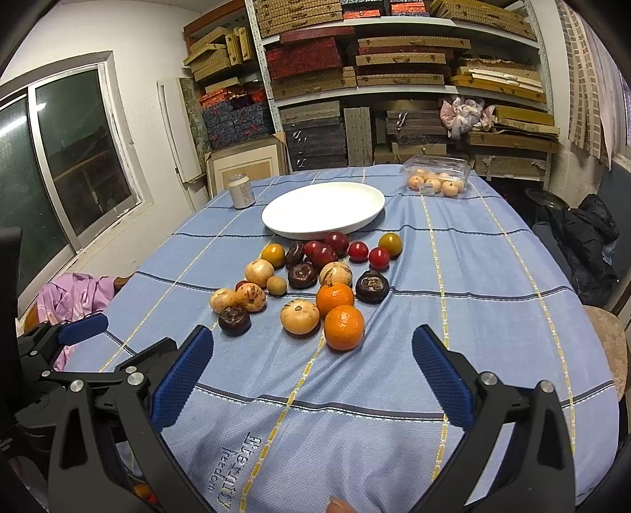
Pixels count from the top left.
From where the picture was taken, the point at [204, 134] is about 158 centimetres away.
Relative to the point at [491, 136], the point at [147, 156] is further back by 23 centimetres.
The point at [162, 381] appears at a camera distance of 6 centimetres.
From the viewpoint of this photo, the point at [374, 216] is 42 centimetres away.
The segment joining the point at [147, 156] and the point at [491, 136] has a length of 210 centimetres.
From where the picture was taken, the point at [345, 346] is about 24 centimetres away.
Along the camera's viewing axis, the point at [103, 233] is 100 centimetres out.
